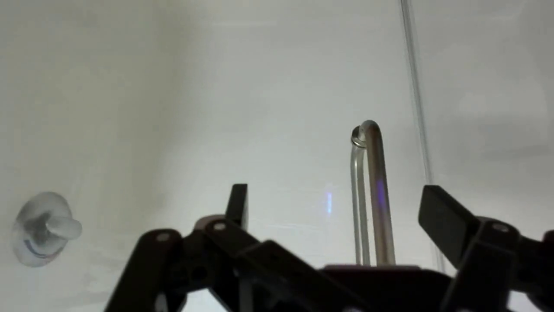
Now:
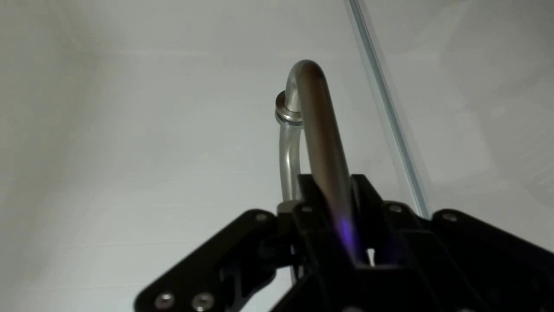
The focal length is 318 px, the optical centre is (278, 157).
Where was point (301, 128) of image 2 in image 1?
[365, 148]
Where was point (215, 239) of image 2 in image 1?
on the gripper
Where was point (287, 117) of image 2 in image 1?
[357, 143]
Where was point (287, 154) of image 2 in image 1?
[355, 160]
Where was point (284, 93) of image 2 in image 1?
[356, 129]
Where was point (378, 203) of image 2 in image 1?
on the gripper
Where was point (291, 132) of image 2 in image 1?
[359, 150]
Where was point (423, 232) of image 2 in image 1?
on the gripper
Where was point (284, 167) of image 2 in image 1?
[353, 167]
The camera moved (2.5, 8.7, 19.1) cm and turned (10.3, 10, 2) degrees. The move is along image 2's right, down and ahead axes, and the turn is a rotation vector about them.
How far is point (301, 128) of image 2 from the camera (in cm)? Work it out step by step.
In image 1: (365, 148)
Lens distortion: small
Without the rotation = (365, 148) rotated by (-10.3, -10, -2) degrees = (309, 203)
Parallax in y = 203 - 128 = 75 px
Pixels from centre = 203 - 157 = 46 px
Depth = (focal length · move down - pixels from centre · move ahead) / parallax = (318 · 8.7 - 46 · 19.1) / 75 = (2766.6 - 878.6) / 75 = 1888 / 75 = 25.2 cm
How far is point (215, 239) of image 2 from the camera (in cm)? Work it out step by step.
In image 1: it moves with the camera, so can't triangulate
Depth ≈ 10.4 cm
